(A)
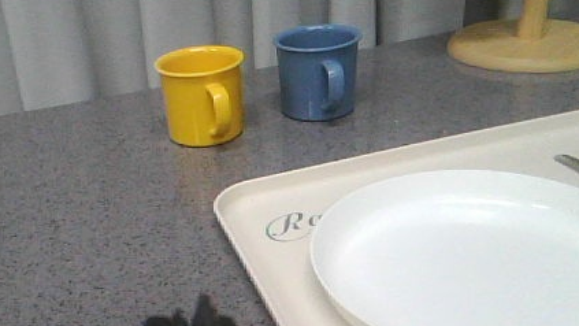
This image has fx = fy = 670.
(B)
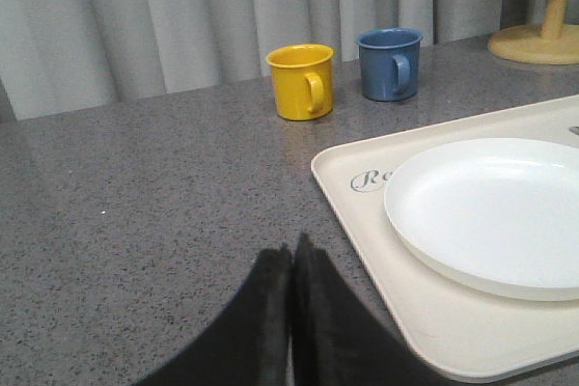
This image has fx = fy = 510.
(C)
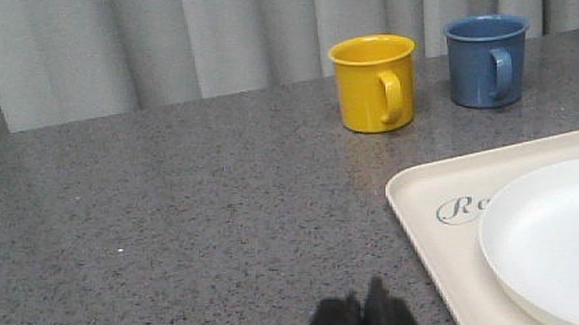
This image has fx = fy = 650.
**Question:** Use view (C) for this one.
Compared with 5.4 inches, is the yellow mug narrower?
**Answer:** Yes.

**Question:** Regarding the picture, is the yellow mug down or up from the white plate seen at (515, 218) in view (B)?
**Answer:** Up.

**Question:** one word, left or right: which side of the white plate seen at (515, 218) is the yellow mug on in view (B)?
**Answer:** Left.

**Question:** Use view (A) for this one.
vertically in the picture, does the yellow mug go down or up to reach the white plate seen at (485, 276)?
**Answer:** Down.

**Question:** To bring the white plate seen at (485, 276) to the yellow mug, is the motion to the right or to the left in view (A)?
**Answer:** Left.

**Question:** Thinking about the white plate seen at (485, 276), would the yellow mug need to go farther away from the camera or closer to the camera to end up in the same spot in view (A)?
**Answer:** Closer.

